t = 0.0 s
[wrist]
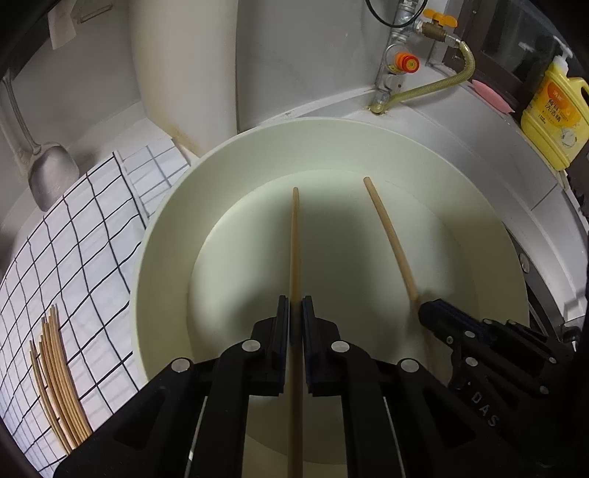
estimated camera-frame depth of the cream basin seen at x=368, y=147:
198 millimeters
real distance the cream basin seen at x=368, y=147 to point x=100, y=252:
299 millimeters
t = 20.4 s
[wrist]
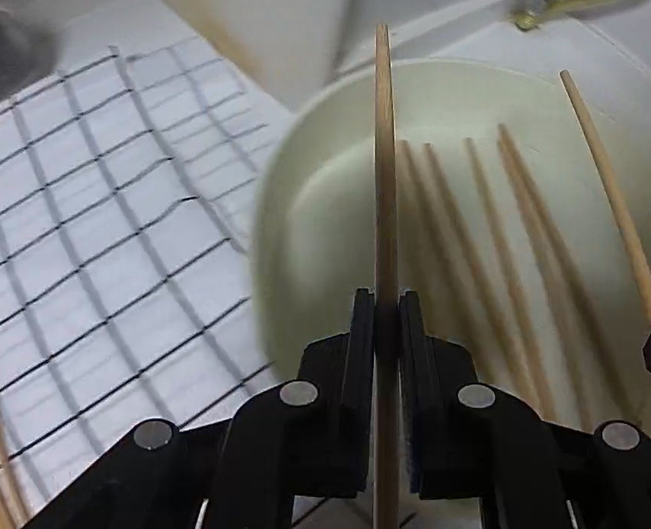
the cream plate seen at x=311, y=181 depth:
289 millimeters
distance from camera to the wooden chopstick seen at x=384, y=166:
148 millimeters
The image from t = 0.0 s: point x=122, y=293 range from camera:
160 millimeters
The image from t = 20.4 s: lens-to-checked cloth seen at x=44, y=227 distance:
280 millimeters
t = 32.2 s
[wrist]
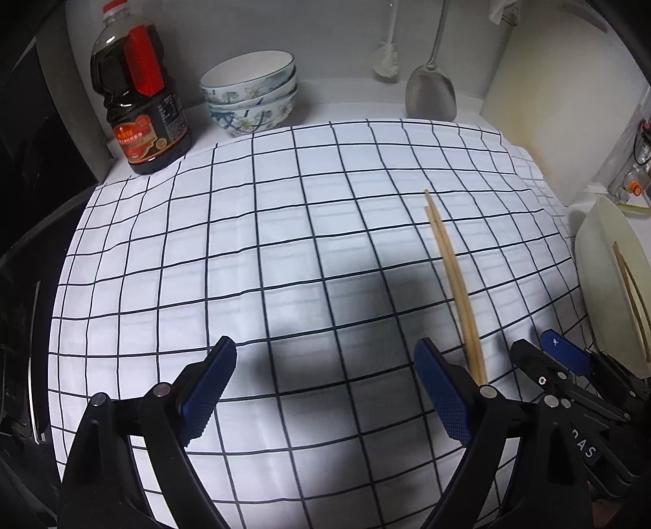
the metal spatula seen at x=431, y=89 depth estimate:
262 millimeters
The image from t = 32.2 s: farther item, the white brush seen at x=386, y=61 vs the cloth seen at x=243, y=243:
the white brush
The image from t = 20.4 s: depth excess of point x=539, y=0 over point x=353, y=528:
173 millimeters
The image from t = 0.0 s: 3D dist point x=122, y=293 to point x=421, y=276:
271 millimeters
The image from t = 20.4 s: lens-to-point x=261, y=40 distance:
322 millimeters
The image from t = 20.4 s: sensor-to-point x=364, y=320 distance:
110 millimeters
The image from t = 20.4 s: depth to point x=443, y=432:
77 millimeters
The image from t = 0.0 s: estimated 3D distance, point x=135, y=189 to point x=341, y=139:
237 millimeters
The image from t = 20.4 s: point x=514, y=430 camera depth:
72 millimeters
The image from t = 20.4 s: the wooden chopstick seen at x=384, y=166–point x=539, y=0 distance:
404 millimeters
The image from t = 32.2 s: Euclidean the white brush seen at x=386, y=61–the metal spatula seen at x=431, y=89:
87 millimeters
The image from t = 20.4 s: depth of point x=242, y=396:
252 millimeters
